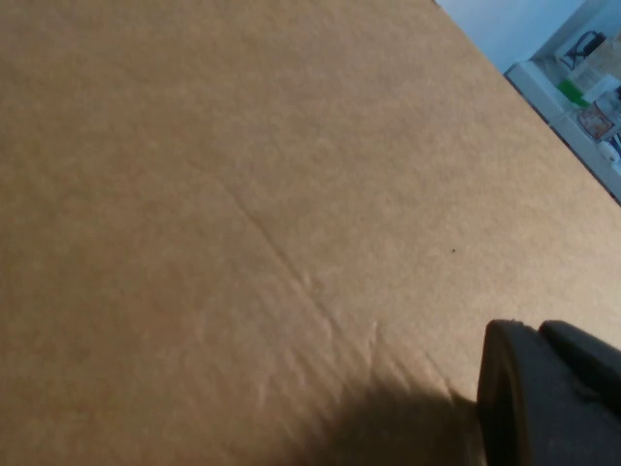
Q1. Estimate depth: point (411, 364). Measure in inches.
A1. 5.0

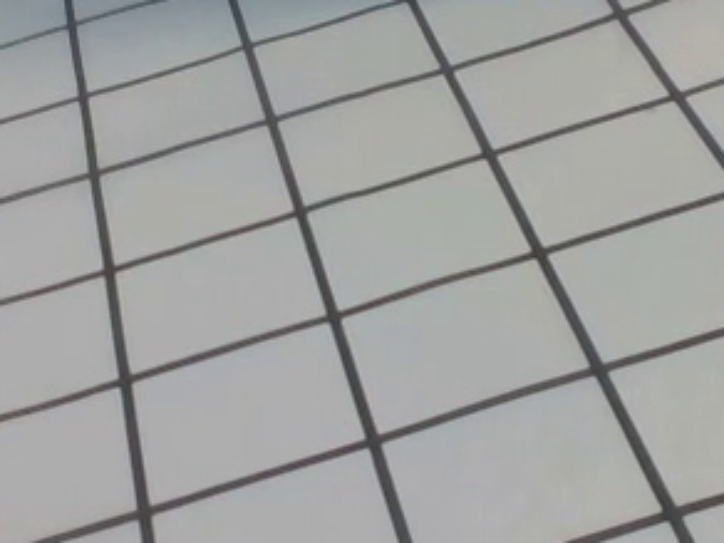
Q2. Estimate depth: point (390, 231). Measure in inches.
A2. 13.3

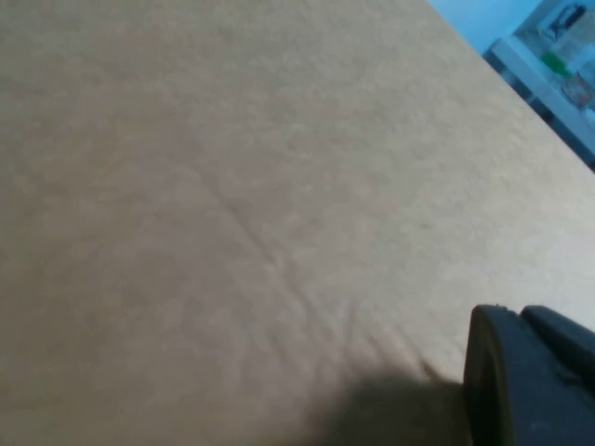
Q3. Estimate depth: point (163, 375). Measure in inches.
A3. 3.9

